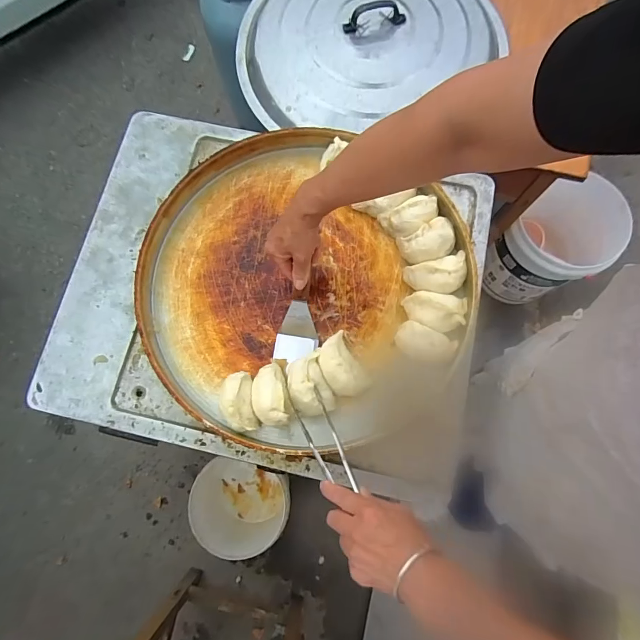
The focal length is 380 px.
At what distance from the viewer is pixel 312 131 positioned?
69.1 cm

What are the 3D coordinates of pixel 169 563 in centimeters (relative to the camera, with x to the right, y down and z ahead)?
(-48.9, 79.1, 123.0)

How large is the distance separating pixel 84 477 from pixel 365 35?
1.53 m

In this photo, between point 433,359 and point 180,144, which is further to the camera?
point 180,144

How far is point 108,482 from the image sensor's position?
1.29 metres

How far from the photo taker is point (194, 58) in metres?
1.72

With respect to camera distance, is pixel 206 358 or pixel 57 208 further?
pixel 57 208

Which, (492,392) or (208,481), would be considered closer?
(492,392)

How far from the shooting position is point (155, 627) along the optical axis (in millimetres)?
915

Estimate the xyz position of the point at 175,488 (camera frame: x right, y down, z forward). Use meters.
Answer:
(-0.487, 0.570, 1.279)

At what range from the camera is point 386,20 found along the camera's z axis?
0.76 meters

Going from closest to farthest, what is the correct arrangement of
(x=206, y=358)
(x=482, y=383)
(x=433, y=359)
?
(x=433, y=359), (x=206, y=358), (x=482, y=383)

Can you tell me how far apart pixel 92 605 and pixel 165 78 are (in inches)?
79.63

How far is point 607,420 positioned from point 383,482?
40.1 cm

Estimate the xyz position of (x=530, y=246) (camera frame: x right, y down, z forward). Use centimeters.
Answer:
(57.6, -20.1, 103.8)

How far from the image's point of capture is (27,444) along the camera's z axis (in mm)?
1308

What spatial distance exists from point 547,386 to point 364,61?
0.69m

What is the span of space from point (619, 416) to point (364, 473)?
1.403 ft

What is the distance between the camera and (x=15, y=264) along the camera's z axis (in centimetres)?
146.7

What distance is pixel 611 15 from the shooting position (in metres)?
0.24

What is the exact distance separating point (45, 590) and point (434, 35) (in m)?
1.85

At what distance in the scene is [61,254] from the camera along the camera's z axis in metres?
1.49

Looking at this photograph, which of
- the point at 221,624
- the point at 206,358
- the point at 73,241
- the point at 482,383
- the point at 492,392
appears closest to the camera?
the point at 206,358
